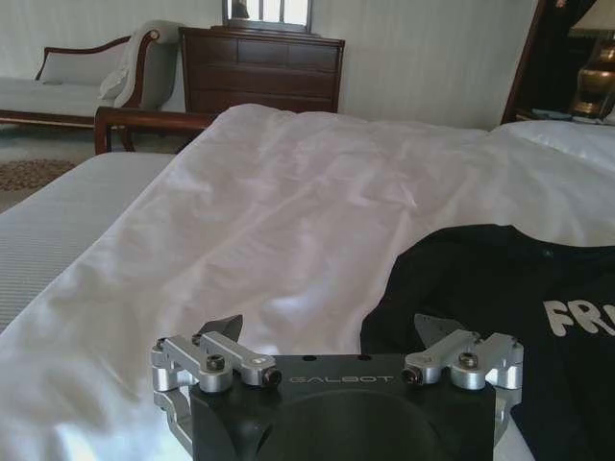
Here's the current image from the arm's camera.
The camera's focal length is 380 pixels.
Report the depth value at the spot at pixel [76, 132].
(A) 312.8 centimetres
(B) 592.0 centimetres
A
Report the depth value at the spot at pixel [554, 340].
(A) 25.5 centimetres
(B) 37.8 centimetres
B
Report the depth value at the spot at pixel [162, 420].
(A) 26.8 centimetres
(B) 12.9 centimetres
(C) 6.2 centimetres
A
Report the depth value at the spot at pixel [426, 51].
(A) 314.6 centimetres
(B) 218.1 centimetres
A
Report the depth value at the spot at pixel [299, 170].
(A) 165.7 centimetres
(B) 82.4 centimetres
B
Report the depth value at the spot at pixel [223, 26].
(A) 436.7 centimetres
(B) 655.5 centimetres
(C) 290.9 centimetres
C
